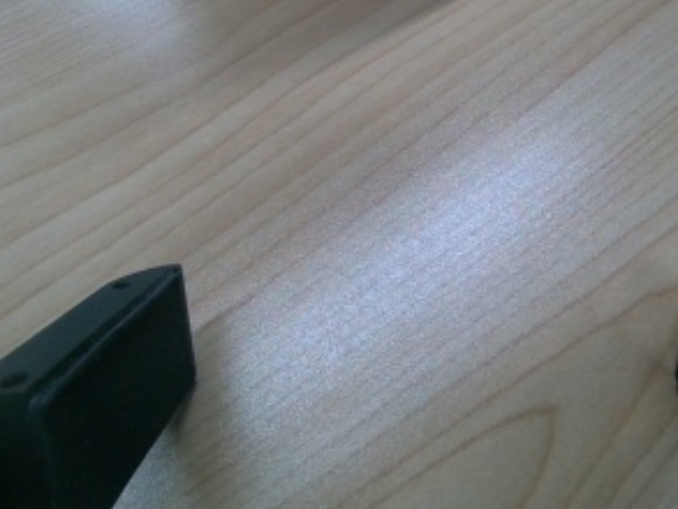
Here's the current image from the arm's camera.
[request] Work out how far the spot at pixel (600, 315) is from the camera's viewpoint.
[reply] 99 mm
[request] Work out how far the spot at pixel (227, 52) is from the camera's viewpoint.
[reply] 144 mm
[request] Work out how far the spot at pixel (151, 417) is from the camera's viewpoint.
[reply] 77 mm
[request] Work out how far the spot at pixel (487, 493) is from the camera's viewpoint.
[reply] 88 mm
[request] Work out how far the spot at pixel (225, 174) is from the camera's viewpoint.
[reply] 125 mm
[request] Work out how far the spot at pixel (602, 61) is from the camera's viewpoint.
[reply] 130 mm
